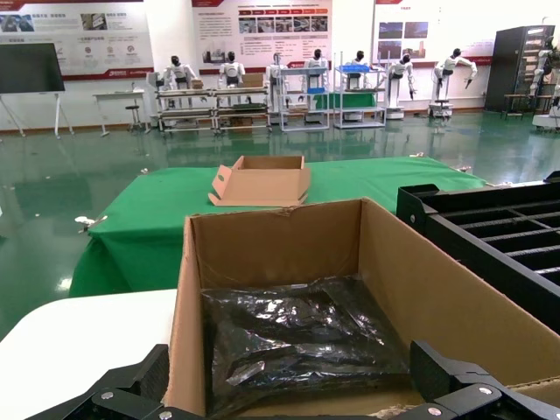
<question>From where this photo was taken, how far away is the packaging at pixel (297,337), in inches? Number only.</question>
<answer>15.4</answer>
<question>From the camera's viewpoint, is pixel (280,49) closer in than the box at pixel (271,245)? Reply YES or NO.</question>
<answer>NO</answer>
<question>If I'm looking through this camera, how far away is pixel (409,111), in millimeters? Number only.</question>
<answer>8804</answer>
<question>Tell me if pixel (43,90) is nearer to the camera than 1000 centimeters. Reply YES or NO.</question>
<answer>YES</answer>
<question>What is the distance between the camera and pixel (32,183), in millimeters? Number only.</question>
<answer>4017</answer>
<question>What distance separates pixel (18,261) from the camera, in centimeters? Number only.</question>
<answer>220.6</answer>
